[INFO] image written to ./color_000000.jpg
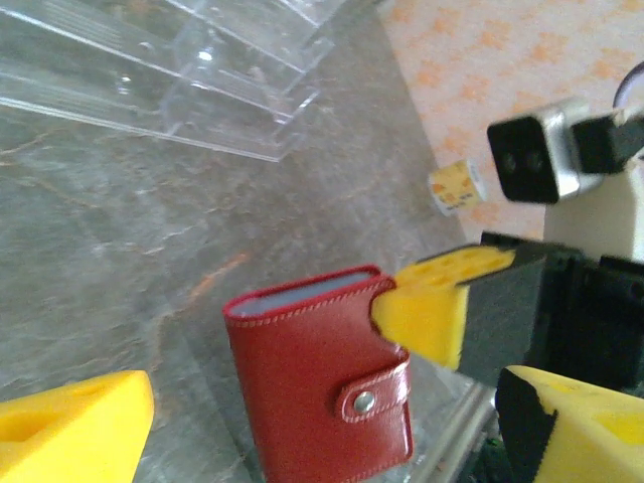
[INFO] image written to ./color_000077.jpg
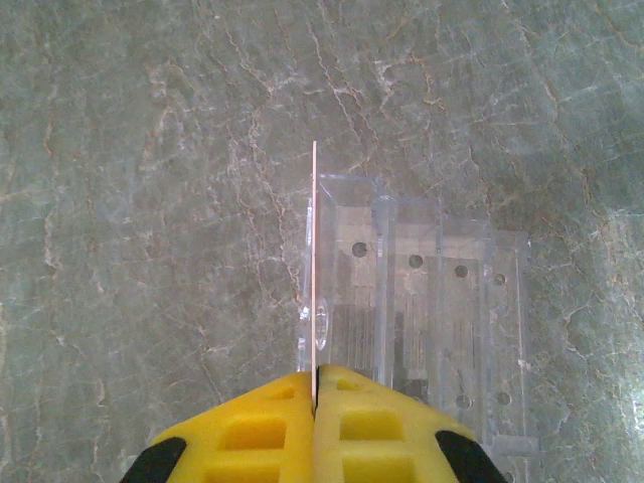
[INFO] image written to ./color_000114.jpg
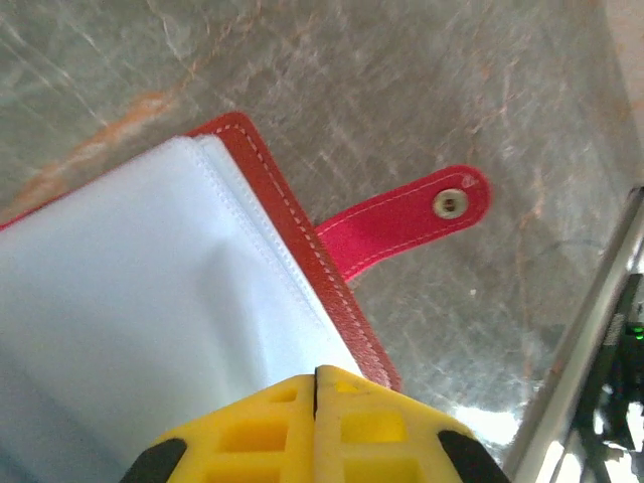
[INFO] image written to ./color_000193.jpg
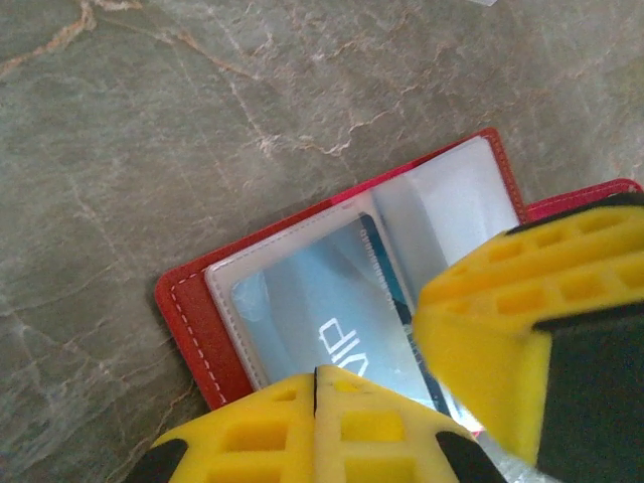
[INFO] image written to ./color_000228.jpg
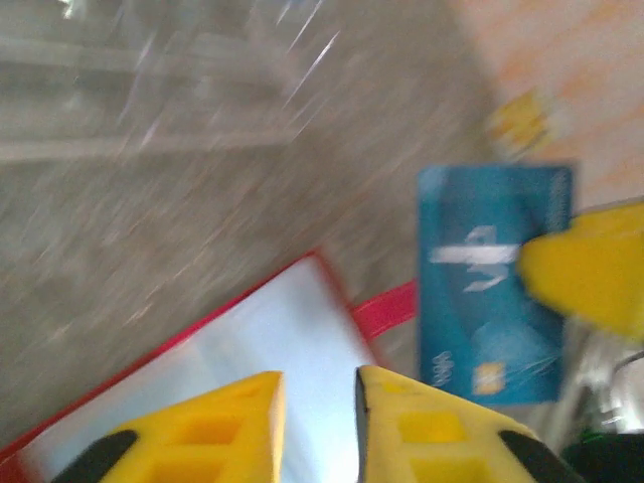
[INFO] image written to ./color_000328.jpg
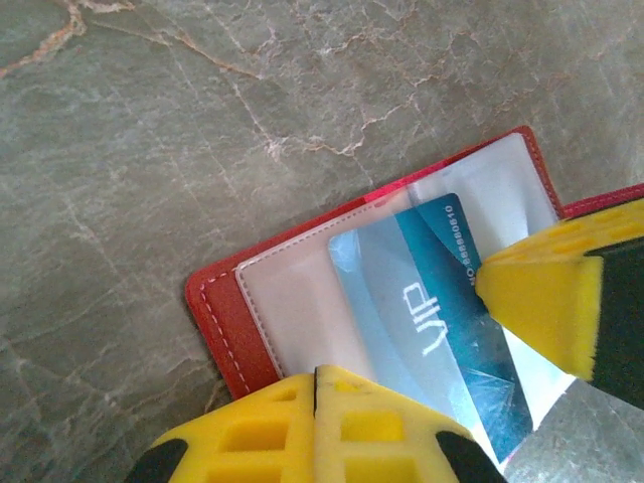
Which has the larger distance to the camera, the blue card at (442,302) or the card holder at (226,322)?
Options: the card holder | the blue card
the blue card
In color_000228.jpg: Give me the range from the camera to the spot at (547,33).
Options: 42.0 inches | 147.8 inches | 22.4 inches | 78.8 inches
22.4 inches
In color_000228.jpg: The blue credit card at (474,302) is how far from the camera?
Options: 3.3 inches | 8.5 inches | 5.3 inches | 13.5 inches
5.3 inches
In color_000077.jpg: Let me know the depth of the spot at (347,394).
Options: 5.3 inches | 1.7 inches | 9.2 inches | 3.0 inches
3.0 inches
